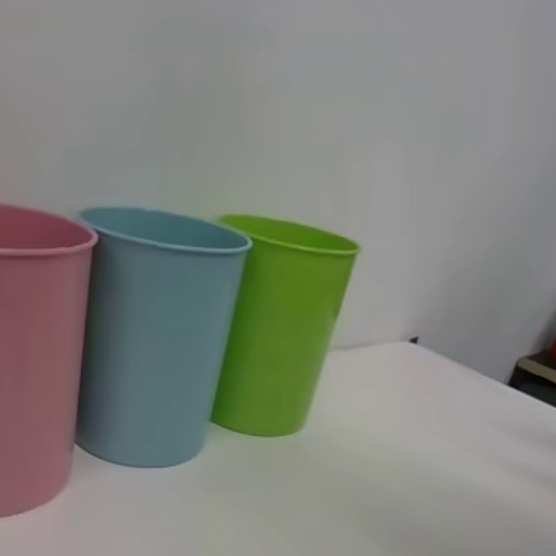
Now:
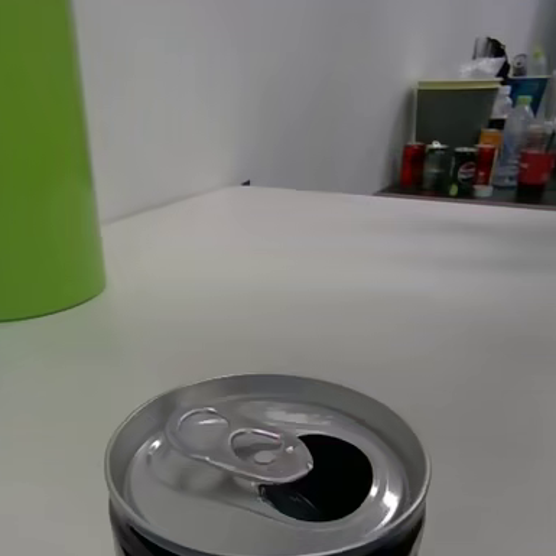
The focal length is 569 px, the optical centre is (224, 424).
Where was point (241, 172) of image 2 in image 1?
[416, 328]
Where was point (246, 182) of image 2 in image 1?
[414, 339]
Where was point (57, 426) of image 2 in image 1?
[280, 526]
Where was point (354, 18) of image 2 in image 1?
[545, 228]
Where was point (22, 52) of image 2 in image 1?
[318, 300]
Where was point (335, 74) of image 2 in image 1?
[515, 268]
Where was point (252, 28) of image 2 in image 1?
[457, 235]
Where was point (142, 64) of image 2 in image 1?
[369, 258]
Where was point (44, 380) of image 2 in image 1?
[270, 490]
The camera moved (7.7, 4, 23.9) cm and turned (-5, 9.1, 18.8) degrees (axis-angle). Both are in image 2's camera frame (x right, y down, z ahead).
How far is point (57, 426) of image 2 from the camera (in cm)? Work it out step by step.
Same point in image 1: (280, 526)
Lens distortion: small
With the camera's turn undone = (280, 526) rotated by (5, -9.1, -18.8) degrees = (212, 467)
Disparity in x = 212 - 57 = 155 px
Pixels from centre = 212 - 224 = -12 px
Depth = (focal length · move right - pixels from centre · move ahead) / disparity = (569 · 7.7 - (-12) · 23.9) / 155 = (4381.3 - (-286.8)) / 155 = 4668.1 / 155 = 30.1 cm
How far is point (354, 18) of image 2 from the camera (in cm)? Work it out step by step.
Same point in image 1: (545, 228)
Lens distortion: too large to triangulate
Depth ≈ 106.9 cm
